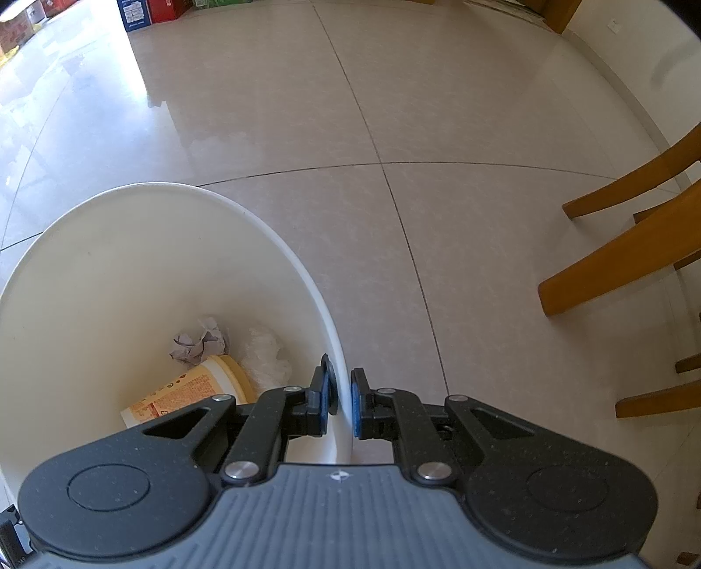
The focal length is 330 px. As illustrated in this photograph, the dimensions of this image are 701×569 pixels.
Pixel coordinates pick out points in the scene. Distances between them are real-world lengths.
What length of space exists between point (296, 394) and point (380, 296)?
35.4cm

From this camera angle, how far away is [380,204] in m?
0.490

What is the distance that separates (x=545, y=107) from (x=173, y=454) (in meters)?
1.073

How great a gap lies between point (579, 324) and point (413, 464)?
59.3 cm

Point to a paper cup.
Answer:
(189, 394)

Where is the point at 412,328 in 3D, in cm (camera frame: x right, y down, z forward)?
(9.1, 3.8, 43.5)

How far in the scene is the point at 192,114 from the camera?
0.507 metres

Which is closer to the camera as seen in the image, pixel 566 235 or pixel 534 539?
pixel 534 539

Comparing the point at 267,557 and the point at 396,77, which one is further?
the point at 396,77

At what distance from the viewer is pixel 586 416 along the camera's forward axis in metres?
0.431

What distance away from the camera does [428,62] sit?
662mm

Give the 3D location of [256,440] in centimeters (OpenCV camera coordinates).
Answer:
(-2.0, 3.2, 6.8)

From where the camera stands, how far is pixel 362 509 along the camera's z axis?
48mm

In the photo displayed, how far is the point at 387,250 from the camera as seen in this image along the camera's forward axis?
46.6 cm

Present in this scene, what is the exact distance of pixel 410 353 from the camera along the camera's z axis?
1.388 feet

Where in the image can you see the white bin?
(307, 271)

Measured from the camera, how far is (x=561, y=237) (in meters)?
0.538

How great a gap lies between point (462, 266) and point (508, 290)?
0.290 ft

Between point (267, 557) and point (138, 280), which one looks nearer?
point (267, 557)
